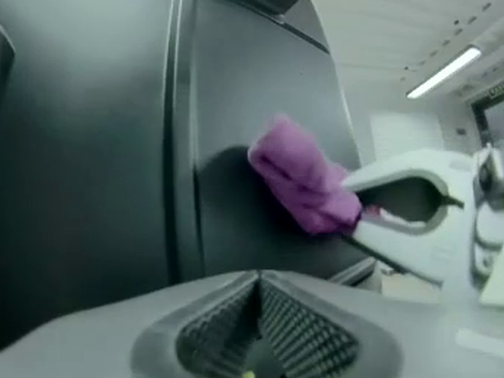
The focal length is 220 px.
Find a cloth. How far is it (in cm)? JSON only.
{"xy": [301, 175], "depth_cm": 14.7}
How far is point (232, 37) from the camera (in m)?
0.210
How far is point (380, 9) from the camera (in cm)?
172.3
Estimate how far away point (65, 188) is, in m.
0.102
